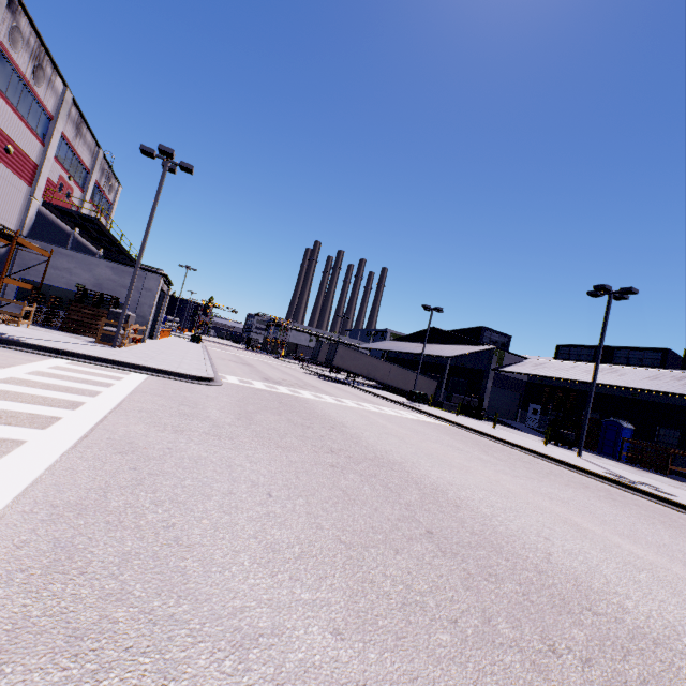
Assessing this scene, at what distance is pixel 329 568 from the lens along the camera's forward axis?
3.63 m

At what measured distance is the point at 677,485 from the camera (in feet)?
62.3

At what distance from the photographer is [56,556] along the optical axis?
287 cm

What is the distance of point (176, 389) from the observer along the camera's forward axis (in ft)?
37.7

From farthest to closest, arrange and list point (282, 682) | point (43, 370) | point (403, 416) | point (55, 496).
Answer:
point (403, 416) > point (43, 370) > point (55, 496) > point (282, 682)

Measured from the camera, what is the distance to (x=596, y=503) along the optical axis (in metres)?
9.94

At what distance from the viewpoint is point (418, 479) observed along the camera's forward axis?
7.84 meters

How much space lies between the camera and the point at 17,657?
2018 mm

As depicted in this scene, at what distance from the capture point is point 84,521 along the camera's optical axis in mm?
3416

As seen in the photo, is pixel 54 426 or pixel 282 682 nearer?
pixel 282 682

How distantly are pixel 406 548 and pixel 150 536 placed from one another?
3.05 metres

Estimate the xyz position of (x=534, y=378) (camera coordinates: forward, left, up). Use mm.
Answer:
(40125, -22382, -4201)

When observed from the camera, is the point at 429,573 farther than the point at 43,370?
No

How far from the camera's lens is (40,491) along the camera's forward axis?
12.3 feet

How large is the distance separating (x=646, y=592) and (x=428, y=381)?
1616 inches

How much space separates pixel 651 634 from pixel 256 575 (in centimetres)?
450

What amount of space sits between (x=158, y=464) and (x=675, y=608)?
7.55 meters

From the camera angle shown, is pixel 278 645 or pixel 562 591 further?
pixel 562 591

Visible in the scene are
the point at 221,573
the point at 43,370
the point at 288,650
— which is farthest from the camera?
the point at 43,370

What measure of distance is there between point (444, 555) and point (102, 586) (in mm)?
3825

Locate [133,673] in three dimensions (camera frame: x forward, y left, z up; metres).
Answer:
(2.09, 1.27, -2.01)

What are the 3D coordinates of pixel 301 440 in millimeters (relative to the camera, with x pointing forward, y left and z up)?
(8844, 1064, -2501)

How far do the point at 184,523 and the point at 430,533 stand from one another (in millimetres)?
3438
